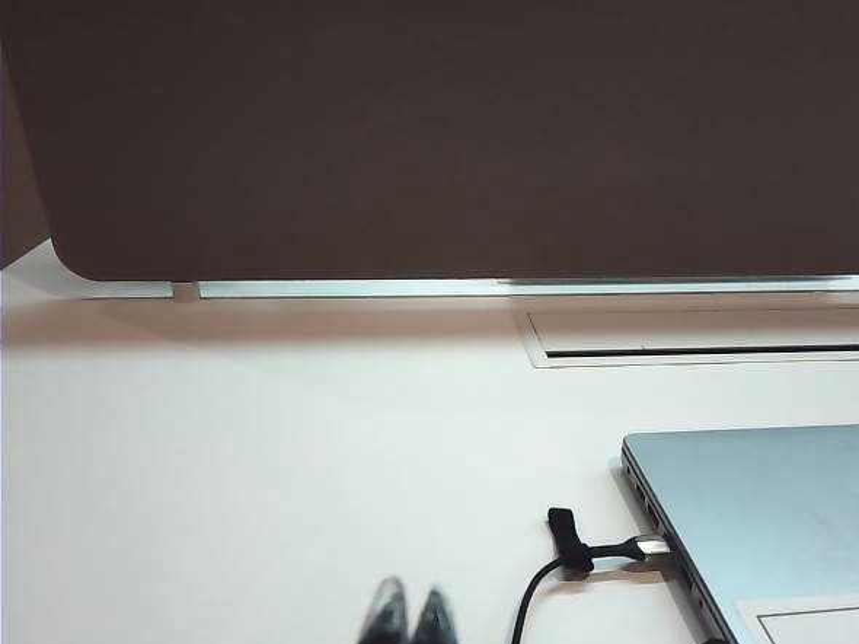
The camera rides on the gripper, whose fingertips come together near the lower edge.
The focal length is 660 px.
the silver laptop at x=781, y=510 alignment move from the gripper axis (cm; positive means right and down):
(+16, +16)
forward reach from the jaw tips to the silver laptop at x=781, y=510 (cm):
20
